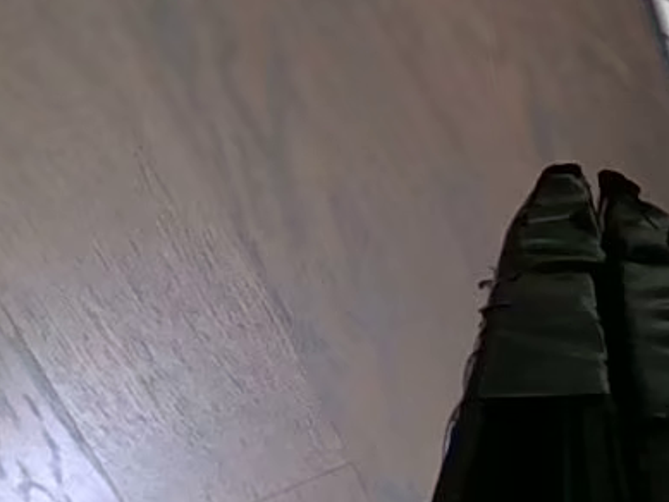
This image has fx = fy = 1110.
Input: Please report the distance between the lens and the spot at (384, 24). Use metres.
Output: It's about 0.575m away.
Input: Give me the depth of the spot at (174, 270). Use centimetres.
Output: Maybe 61.6cm.
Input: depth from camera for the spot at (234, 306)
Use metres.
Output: About 0.626m from the camera.
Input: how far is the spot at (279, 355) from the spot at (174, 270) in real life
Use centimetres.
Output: Close to 7.7cm.
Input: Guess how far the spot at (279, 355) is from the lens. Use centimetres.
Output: Around 63.8cm.
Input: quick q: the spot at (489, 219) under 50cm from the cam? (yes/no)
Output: No.
